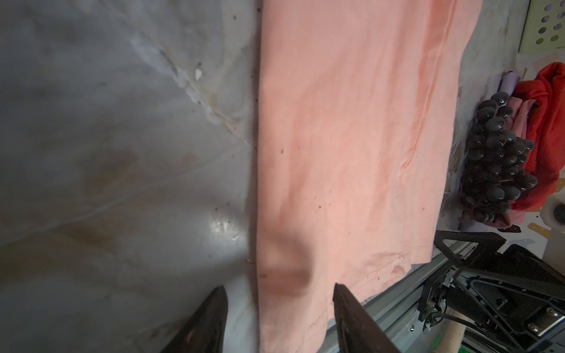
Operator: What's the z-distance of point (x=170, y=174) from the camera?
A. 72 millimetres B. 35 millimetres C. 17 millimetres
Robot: A.
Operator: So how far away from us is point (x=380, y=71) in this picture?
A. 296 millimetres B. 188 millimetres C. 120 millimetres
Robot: C.
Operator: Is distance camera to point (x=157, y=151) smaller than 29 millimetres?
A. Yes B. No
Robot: B.
